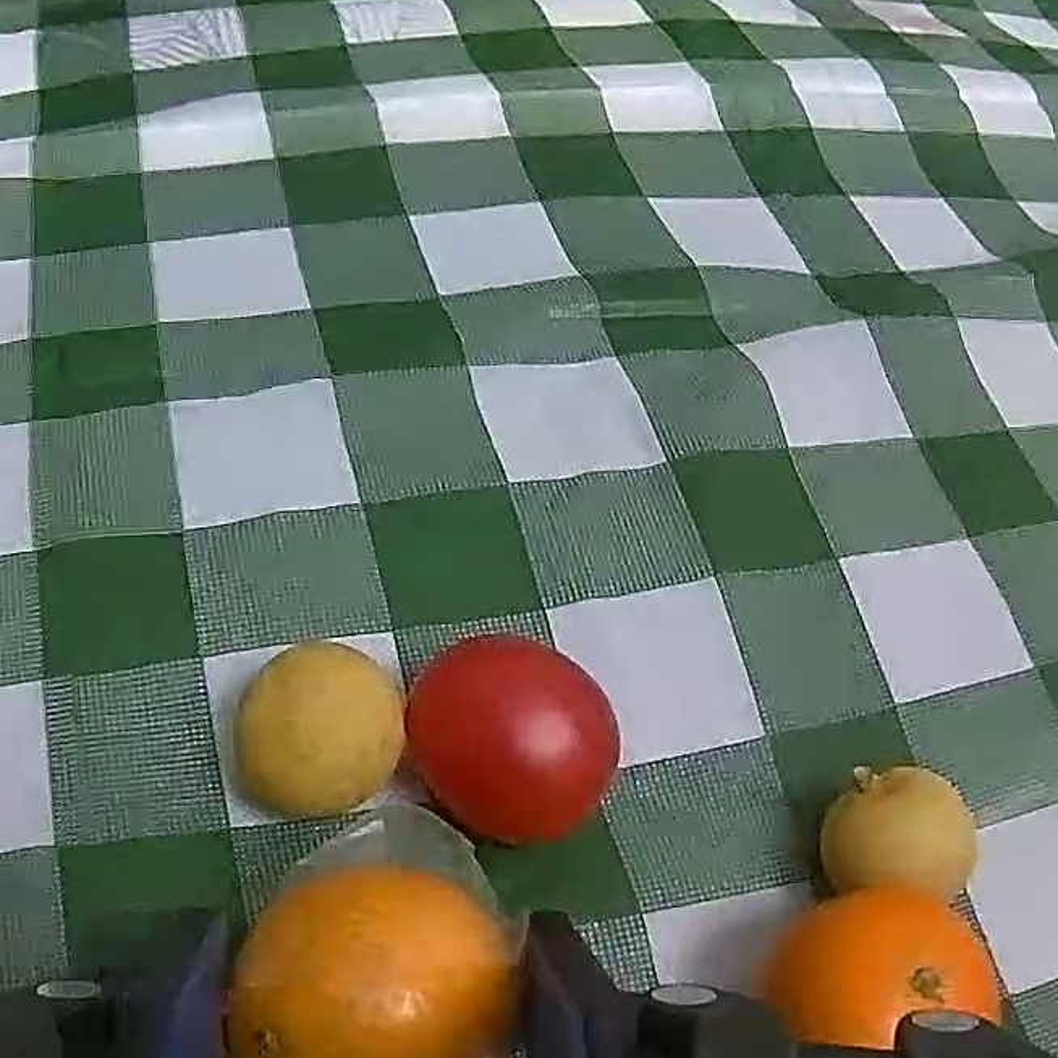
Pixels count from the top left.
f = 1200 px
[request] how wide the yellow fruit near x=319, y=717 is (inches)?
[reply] It's about 1.0in across.
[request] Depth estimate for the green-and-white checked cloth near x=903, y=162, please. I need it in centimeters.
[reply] Somewhere near 30.3cm.
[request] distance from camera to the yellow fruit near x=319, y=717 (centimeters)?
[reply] That's 18.0cm.
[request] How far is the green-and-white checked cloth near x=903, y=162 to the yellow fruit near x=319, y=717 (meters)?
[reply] Looks like 0.251m.
